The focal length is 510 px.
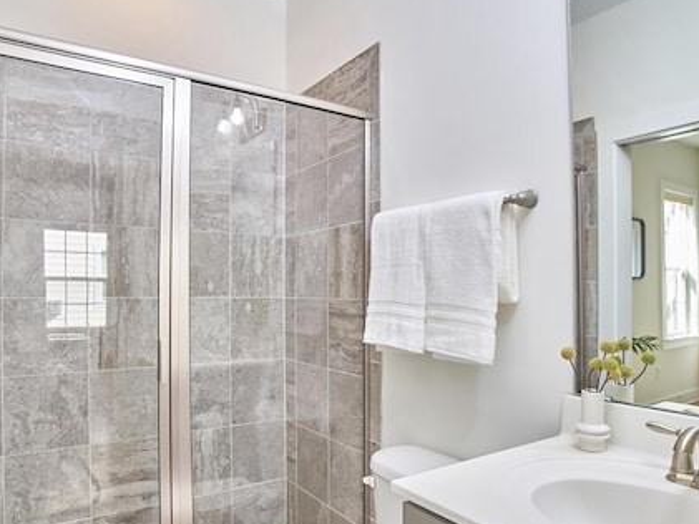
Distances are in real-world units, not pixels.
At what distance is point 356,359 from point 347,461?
404mm

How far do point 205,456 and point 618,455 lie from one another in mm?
1496

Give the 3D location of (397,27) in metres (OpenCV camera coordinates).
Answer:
(0.17, -0.80, 1.78)

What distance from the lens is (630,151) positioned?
3.75ft

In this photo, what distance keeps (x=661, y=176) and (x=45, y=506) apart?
2.27 meters

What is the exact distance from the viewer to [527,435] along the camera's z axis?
4.17 ft

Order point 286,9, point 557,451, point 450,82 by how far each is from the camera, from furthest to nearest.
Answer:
point 286,9 > point 450,82 > point 557,451

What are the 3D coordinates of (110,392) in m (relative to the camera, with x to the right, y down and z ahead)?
(-0.91, 0.50, 1.97)

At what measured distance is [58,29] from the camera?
6.74ft

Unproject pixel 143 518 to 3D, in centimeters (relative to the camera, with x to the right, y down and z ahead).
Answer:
(-73, 92, 183)

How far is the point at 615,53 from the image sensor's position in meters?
1.16

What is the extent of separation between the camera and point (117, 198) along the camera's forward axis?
197 centimetres

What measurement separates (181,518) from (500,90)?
166 cm

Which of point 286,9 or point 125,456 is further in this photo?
point 286,9

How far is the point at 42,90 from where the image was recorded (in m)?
1.80

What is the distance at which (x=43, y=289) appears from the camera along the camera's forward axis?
6.34 ft

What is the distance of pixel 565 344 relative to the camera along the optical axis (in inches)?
46.9

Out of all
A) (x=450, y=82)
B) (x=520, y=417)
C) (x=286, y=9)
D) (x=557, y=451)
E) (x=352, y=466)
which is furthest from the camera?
(x=286, y=9)

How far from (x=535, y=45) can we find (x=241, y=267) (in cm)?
142

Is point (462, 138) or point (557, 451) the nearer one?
point (557, 451)

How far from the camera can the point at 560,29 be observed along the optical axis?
125cm

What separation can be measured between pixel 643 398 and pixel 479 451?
49 centimetres
